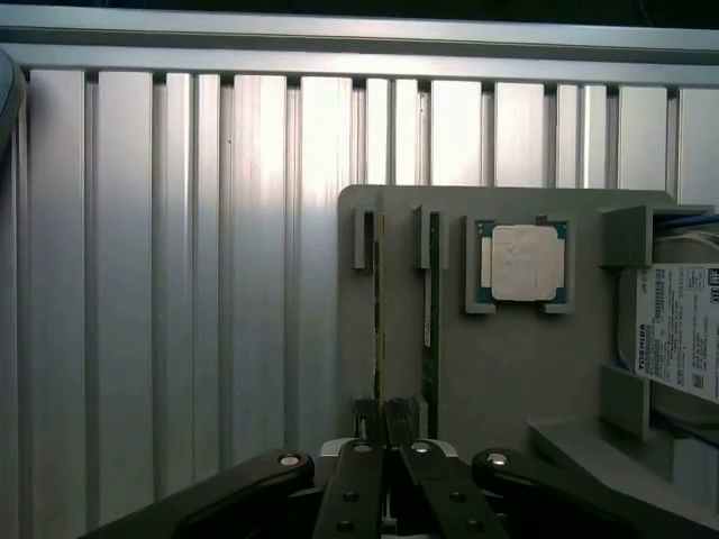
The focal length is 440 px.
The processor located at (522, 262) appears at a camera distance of 25.2 cm.
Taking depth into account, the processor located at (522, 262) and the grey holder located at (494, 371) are 6.8 cm apart.
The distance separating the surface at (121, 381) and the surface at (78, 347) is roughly 3.3 cm.
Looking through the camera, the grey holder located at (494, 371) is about 26.6 cm away.
